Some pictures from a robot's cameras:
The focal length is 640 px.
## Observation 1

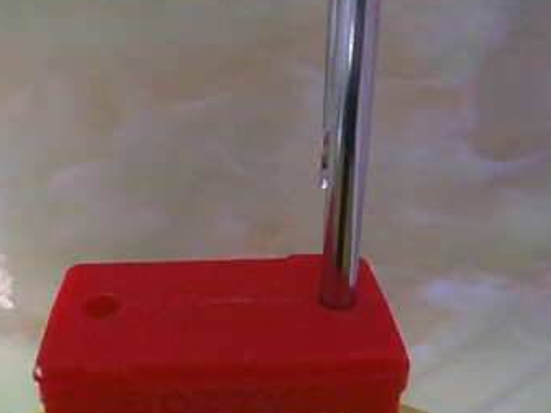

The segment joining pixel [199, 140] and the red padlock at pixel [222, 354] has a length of 4.3 centimeters.
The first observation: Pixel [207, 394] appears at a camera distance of 6.6 centimeters.
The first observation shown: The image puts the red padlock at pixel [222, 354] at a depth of 6.6 centimeters.
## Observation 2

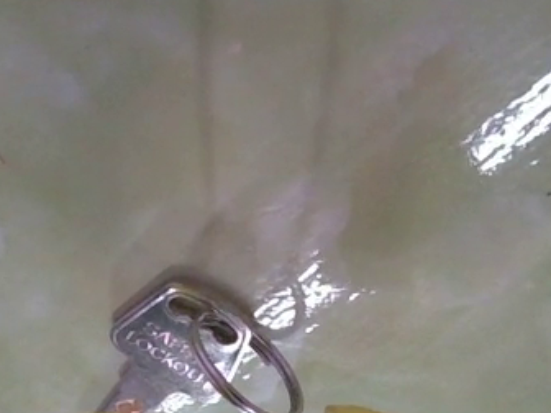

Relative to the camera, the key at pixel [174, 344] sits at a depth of 11.9 centimeters.
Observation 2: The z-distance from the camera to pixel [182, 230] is 10.6 centimeters.
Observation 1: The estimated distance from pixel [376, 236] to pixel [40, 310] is 5.9 centimeters.
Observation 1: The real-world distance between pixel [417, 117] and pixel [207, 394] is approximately 6.0 centimeters.
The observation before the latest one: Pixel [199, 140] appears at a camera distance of 10.0 centimeters.
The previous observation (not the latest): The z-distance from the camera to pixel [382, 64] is 10.1 centimeters.
